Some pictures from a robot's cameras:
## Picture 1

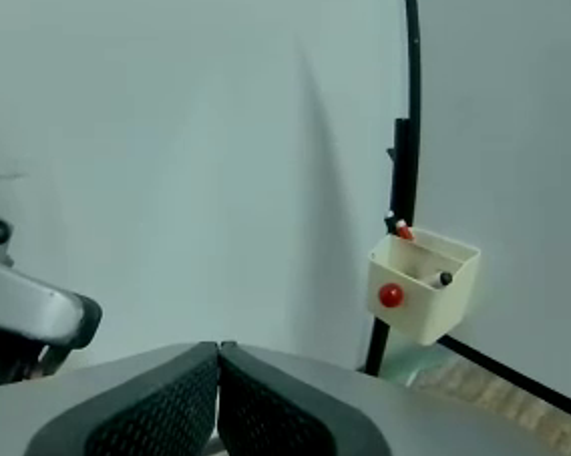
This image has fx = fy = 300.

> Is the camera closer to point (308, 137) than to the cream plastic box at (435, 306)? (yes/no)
no
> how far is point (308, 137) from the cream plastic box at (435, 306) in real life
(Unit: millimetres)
625 millimeters
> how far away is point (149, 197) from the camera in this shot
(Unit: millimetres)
643 millimeters
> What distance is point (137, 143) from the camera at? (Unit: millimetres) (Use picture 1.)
596 millimeters
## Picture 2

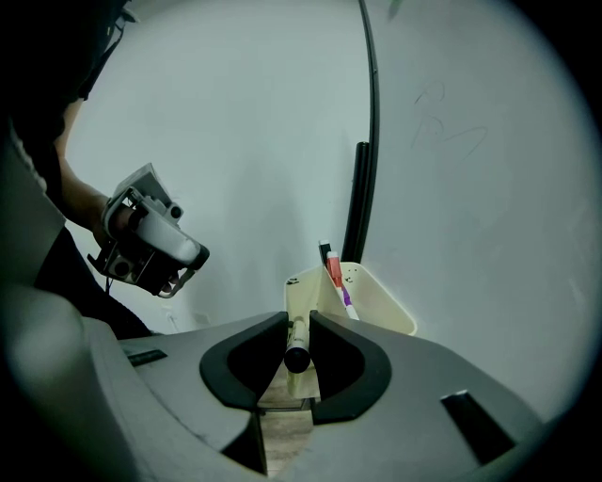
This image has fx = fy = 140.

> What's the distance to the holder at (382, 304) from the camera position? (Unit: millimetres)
125 millimeters
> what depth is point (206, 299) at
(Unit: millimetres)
652 millimeters
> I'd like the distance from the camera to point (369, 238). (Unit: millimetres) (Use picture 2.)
172 millimeters
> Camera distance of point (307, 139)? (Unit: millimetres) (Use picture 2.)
510 millimeters
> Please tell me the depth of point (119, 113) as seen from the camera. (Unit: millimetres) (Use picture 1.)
556 millimeters
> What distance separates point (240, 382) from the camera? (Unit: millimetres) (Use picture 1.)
92 millimeters
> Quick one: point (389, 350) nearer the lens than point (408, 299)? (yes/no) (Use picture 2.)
yes
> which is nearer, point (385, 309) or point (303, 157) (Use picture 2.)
point (385, 309)
